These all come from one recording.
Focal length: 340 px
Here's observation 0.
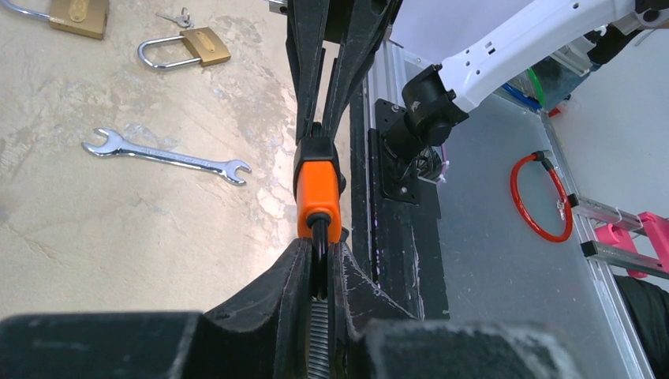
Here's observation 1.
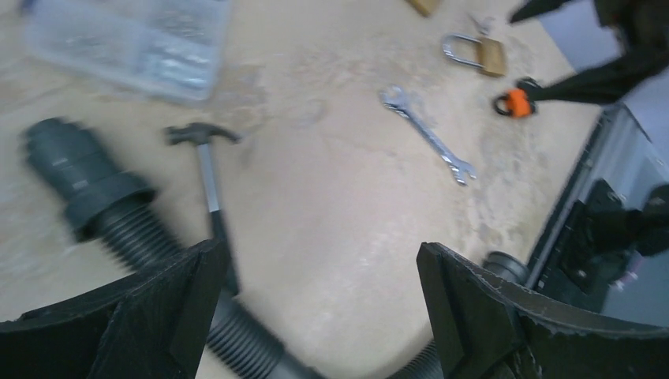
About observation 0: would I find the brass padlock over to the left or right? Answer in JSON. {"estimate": "left"}
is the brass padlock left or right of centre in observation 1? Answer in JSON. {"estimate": "right"}
